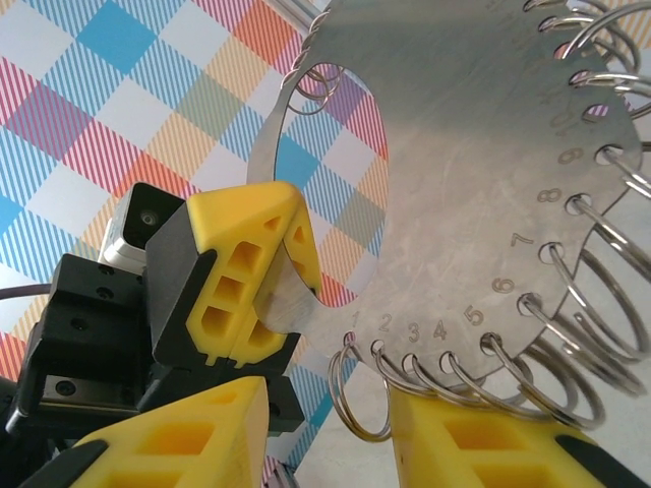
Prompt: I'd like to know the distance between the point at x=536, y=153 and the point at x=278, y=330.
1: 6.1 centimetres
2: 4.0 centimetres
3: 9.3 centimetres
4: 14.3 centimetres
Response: 3

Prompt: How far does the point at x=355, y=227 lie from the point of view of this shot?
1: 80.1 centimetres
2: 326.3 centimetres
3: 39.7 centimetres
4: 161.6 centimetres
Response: 1

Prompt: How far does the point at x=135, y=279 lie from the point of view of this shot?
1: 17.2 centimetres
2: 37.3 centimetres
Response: 1

